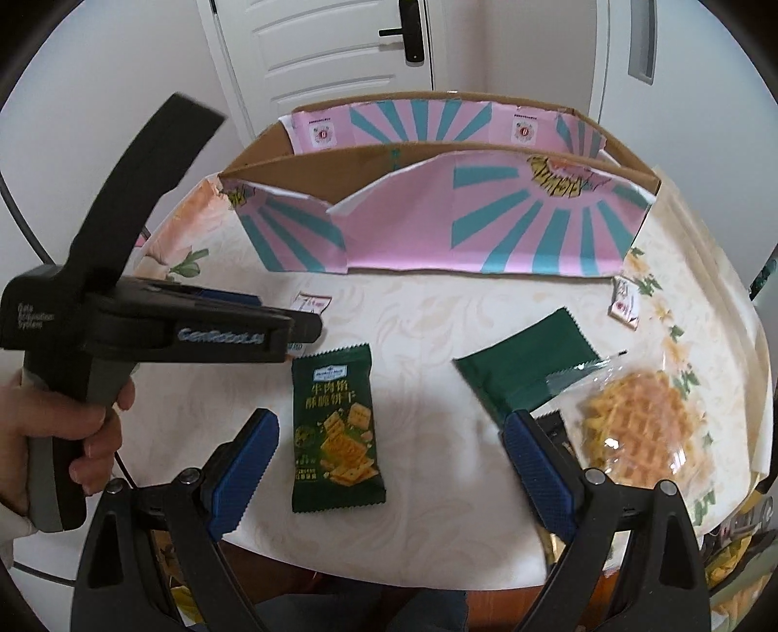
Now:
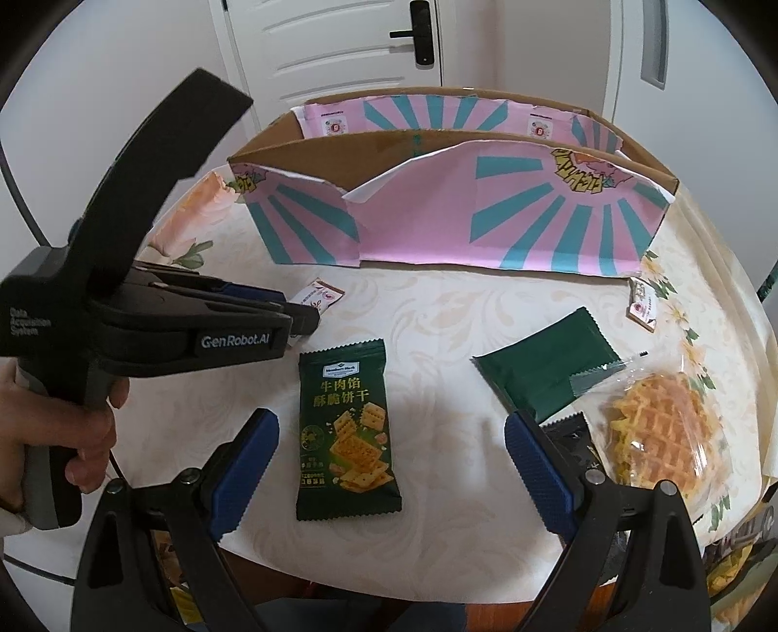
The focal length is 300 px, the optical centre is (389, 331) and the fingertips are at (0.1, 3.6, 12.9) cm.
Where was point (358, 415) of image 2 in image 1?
[346, 415]
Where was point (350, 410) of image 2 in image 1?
[338, 410]
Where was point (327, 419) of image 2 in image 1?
[318, 419]
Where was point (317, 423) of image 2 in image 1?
[309, 423]
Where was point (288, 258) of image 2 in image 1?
[279, 266]
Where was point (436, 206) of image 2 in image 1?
[417, 216]
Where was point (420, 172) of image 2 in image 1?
[400, 185]
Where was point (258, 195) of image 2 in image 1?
[248, 209]
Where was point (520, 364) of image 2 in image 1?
[499, 365]
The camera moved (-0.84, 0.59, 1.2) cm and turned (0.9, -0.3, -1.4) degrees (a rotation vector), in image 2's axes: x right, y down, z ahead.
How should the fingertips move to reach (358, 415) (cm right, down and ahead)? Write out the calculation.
Match in image 1: (346, 415)
Lens distortion: small
Corrected for the turn = (346, 415) rotated by (-0.9, 0.3, 1.4) degrees = (345, 419)
Disparity in x = 345 - 358 = -13 px
Pixels from centre = 345 - 389 = -44 px
Depth = (focal length × move right - pixels from centre × move ahead) / disparity = (300 × (-0.84) - (-44) × 1.2) / (-13) = (-252 - (-52.8)) / (-13) = -199.2 / (-13) = 15.3 cm
Right of the camera = (x - centre x) × depth / focal length = (358 - 389) × 15.3 / 300 = -1.6 cm
Down from the camera = (y - centre y) × depth / focal length = (415 - 331) × 15.3 / 300 = 4.3 cm
Offset = (right, down, depth) - fingertips = (-1.6, 4.3, 15.3) - (0.1, 3.6, 12.9) = (-1.7, 0.7, 2.4) cm
Between the fingers? no
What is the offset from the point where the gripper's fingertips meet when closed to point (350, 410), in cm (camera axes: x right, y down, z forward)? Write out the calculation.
Match in image 1: (338, 410)
Lens distortion: small
Corrected for the turn = (338, 410) rotated by (-0.9, 0.3, 1.4) degrees = (337, 414)
Disparity in x = 337 - 350 = -13 px
Pixels from centre = 337 - 389 = -52 px
Depth = (focal length × move right - pixels from centre × move ahead) / disparity = (300 × (-0.84) - (-52) × 1.2) / (-13) = (-252 - (-62.4)) / (-13) = -189.6 / (-13) = 14.6 cm
Right of the camera = (x - centre x) × depth / focal length = (350 - 389) × 14.6 / 300 = -1.9 cm
Down from the camera = (y - centre y) × depth / focal length = (410 - 331) × 14.6 / 300 = 3.8 cm
Offset = (right, down, depth) - fingertips = (-1.9, 3.8, 14.6) - (0.1, 3.6, 12.9) = (-2.0, 0.2, 1.7) cm
Between the fingers? no
